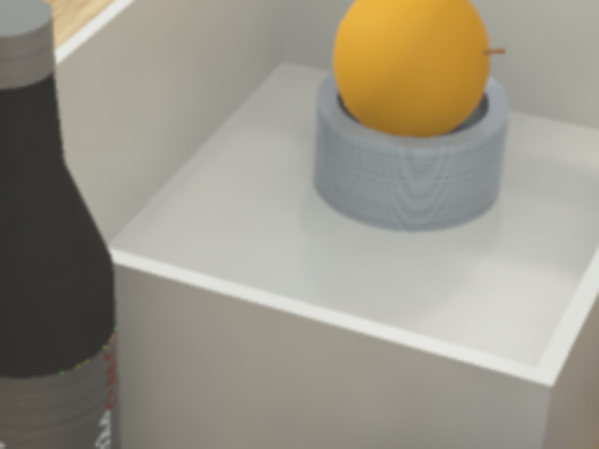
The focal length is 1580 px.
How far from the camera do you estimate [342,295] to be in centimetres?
74.5

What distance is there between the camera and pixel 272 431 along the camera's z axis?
1.863 feet

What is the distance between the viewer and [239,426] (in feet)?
1.881

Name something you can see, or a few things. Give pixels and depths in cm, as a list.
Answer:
- bottle (29, 333): 49.9 cm

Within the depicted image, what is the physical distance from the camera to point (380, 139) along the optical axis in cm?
77.2

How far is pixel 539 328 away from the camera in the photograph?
72.8cm
